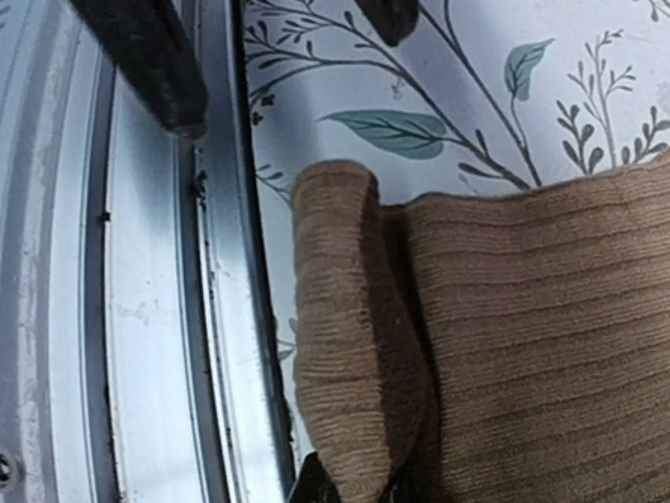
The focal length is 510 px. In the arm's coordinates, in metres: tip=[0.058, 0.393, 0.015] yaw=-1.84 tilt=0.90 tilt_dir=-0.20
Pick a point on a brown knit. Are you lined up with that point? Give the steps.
Brown knit: pixel (624, 326)
Going straight down, the gripper lands at: (360, 472)
Gap right in the image ≈ 0.058 m
Gap up in the image ≈ 0.025 m
Image right, in the arm's axes = (cos(yaw), sin(yaw)) = (cos(-1.84), sin(-1.84)) = (-0.266, -0.964)
Image up, in the arm's axes = (-sin(yaw), cos(yaw)) = (0.964, -0.266)
Move = gap right × image right + gap up × image up = 0.058 × (-0.266, -0.964) + 0.025 × (0.964, -0.266) = (0.009, -0.063) m
Target = tip + move = (0.058, 0.393) + (0.009, -0.063) = (0.067, 0.330) m
Distance to move = √(0.009² + (-0.063)²) = 0.064 m
Lined up (within 0.02 m)? 0.064 ≥ 0.02, so no
